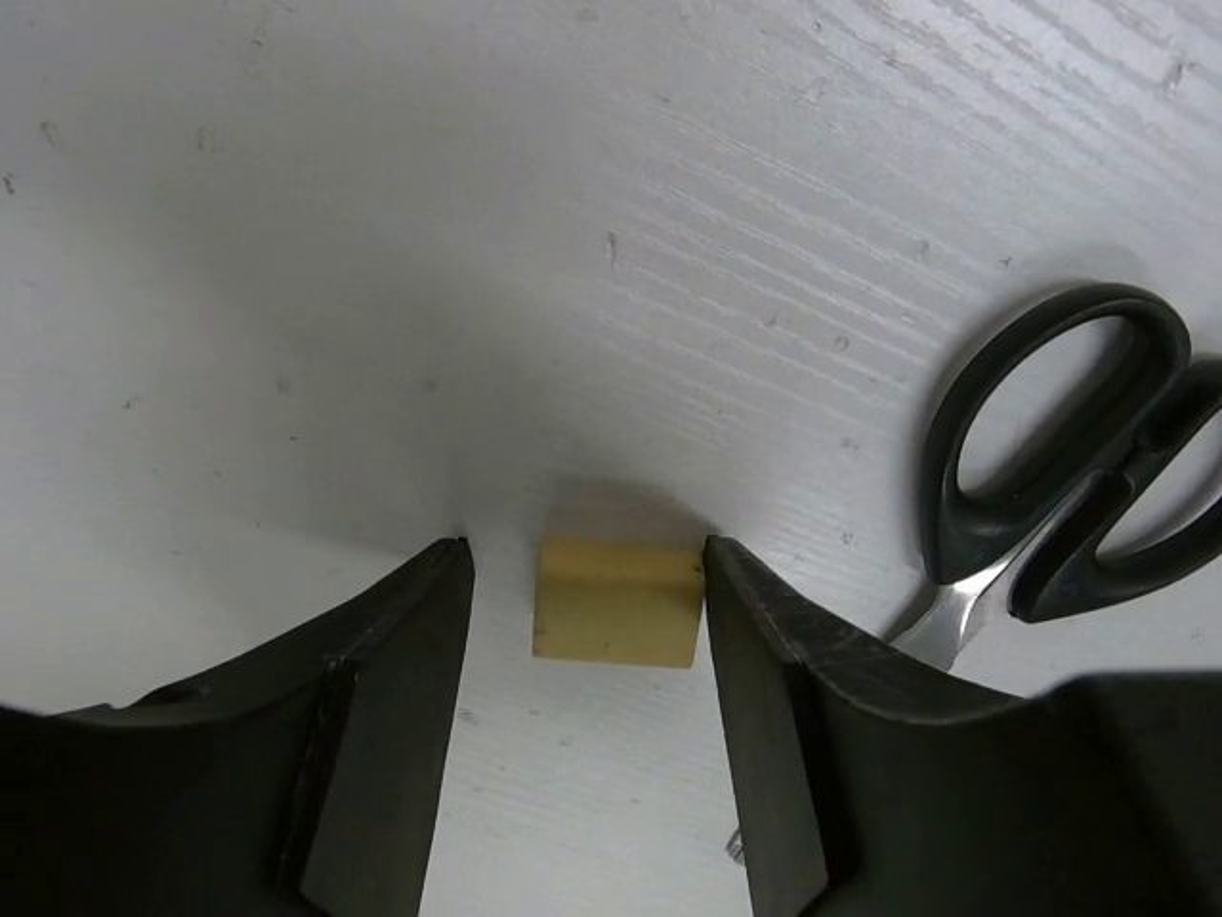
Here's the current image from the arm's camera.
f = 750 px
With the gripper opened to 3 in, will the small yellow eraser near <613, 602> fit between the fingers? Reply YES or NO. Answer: YES.
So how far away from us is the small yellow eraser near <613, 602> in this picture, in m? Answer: It's roughly 0.14 m from the lens.
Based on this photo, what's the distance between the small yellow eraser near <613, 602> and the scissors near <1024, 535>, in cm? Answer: Looks like 8 cm.
